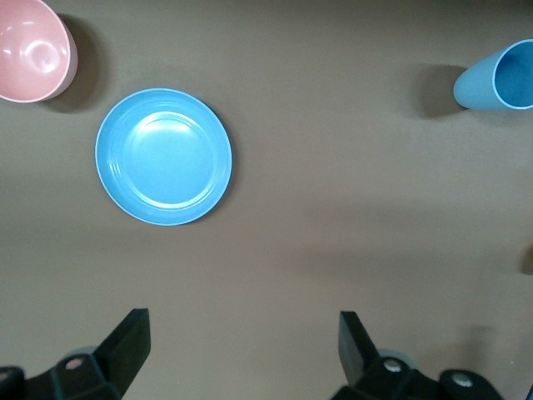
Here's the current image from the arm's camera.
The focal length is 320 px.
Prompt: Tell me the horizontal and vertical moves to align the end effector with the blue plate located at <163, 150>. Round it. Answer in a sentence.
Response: The in-plane displacement between the gripper axis and the blue plate located at <163, 150> amounts to 14 cm left and 10 cm up.

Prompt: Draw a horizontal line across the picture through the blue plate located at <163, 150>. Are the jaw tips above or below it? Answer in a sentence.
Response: In the picture, the jaw tips are below the blue plate located at <163, 150>.

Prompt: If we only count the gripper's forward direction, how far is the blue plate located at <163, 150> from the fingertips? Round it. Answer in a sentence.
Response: Projected onto the approach axis, the distance from the fingertips to the blue plate located at <163, 150> comes to 34 cm.

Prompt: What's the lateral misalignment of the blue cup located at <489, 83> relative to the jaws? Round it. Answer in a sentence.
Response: In the left-right direction, the blue cup located at <489, 83> is displaced from the claw by 28 cm right.

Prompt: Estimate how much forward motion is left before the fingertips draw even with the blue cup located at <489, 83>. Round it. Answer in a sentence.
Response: Only counting the approach direction, the blue cup located at <489, 83> is forward of the fingertip plane by 24 cm.

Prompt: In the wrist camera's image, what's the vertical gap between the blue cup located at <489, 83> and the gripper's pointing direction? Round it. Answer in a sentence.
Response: In the gripper frame, the vertical correction needed to align with the blue cup located at <489, 83> is 17 cm up.

